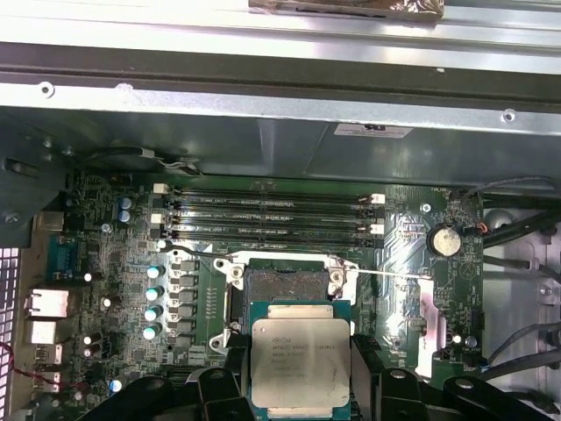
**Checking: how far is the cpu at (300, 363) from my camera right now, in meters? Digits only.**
0.151

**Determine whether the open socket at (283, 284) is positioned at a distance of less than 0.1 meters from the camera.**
nope

